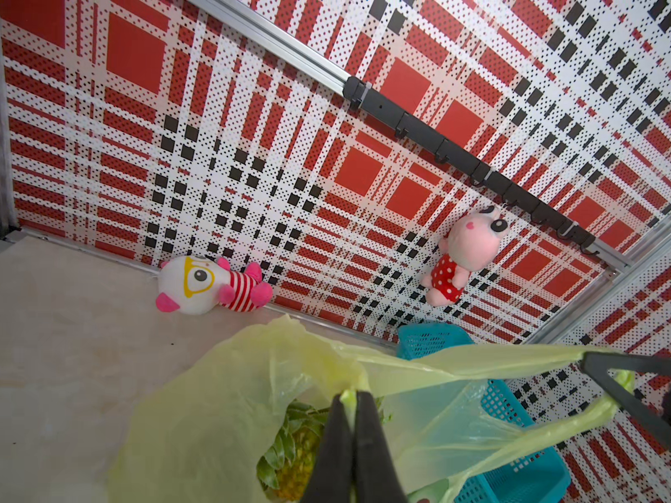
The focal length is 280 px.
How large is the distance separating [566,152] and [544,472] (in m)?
0.596

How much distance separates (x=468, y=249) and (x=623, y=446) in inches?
21.14

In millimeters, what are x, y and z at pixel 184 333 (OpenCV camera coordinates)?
(-261, 134, 510)

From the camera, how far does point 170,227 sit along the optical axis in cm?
57.1

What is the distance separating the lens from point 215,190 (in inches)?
20.94

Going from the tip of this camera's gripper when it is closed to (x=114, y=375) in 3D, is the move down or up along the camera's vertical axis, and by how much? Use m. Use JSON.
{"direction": "down", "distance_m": 0.114}

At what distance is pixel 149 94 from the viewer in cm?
43.8

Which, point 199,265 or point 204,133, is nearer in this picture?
point 204,133

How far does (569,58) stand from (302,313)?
0.681 meters

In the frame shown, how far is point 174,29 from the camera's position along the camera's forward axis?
0.395 meters

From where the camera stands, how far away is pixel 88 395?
0.389 meters

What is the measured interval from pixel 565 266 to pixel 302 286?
63.8 cm

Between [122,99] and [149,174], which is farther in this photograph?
[149,174]

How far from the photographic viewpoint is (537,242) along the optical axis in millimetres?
618

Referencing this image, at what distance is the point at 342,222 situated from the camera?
1.916ft

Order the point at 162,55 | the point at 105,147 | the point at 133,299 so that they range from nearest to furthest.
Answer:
the point at 162,55, the point at 105,147, the point at 133,299

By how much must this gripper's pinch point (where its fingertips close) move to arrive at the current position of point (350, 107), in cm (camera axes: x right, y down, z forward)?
(2.1, -26.9, 36.1)

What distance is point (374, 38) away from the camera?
404 mm

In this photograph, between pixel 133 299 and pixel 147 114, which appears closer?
pixel 147 114

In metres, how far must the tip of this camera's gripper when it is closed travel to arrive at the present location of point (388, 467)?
0.032

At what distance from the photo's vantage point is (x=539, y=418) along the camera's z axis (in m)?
0.728

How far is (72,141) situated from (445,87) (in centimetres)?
60.0

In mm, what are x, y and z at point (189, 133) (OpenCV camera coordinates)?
(-236, -181, 472)

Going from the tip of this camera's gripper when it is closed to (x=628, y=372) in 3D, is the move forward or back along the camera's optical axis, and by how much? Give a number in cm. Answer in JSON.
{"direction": "forward", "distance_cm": 10.8}

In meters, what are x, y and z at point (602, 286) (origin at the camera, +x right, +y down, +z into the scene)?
(0.669, 0.083, 0.669)

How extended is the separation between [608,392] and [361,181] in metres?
0.427

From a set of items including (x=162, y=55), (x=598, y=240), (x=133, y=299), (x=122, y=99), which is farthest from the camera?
(x=598, y=240)
